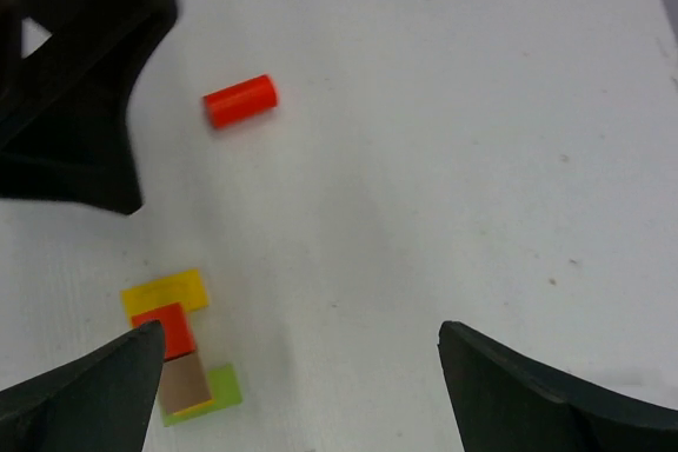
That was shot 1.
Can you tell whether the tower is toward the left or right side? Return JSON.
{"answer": "left"}
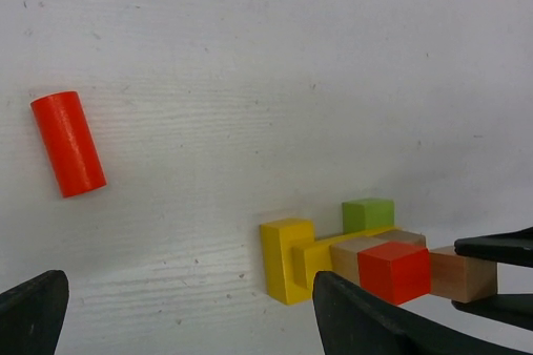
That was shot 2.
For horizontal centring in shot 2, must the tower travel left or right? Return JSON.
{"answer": "left"}
